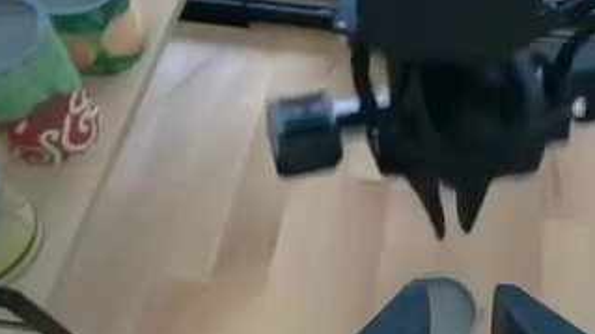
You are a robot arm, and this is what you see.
> The point at column 168, row 318 is how far from the camera?
a. 51 cm
b. 90 cm
a. 51 cm
> The point at column 122, row 6 is how far from the camera?
a. 21 cm
b. 44 cm
b. 44 cm
> The point at column 497, row 206 is how far from the camera?
a. 17 cm
b. 54 cm
c. 30 cm
d. 98 cm
b. 54 cm
> The point at column 338, row 280 is how far from the camera?
a. 104 cm
b. 25 cm
c. 212 cm
d. 51 cm
d. 51 cm
> The point at column 202, row 333 is how far from the camera?
a. 400 cm
b. 200 cm
c. 50 cm
d. 100 cm
c. 50 cm
> The point at column 347, row 92 is how far from the camera?
a. 31 cm
b. 64 cm
b. 64 cm
> Estimate the true distance between the point at column 280, row 152 and the point at column 347, row 92.
a. 77 cm
b. 36 cm
b. 36 cm
> How far does the point at column 280, row 152 lie from the point of view of this shot?
a. 29 cm
b. 12 cm
c. 19 cm
a. 29 cm
